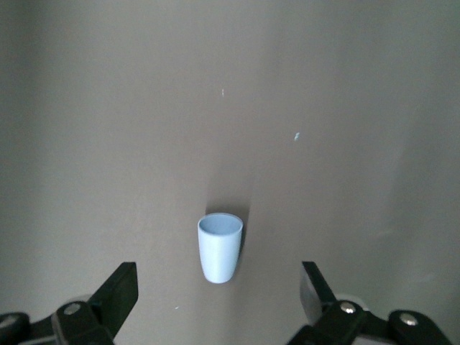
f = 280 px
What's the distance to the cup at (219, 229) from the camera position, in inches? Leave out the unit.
20.0
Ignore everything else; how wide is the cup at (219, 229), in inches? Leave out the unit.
2.7
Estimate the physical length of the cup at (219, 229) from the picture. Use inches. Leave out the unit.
4.8
